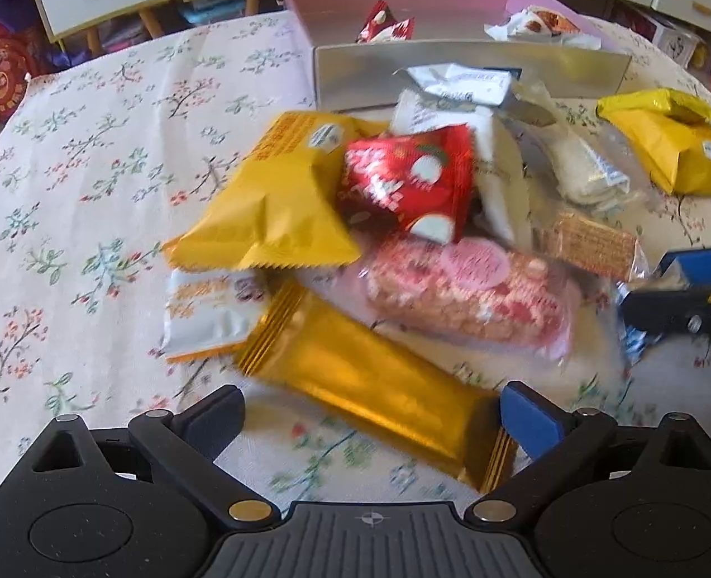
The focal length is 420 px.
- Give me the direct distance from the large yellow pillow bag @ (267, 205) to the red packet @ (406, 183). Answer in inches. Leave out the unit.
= 2.1
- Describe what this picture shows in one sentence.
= A black robotic gripper is positioned over a table with a pile of colorful wrapped snacks on it and an open box behind them.
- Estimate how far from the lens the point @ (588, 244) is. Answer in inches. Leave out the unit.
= 6.0
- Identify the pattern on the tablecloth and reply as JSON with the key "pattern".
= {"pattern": "floral"}
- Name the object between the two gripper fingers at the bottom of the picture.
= A gold-wrapped bar
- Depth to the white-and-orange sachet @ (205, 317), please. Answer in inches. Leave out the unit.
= 6.3
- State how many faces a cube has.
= Six faces
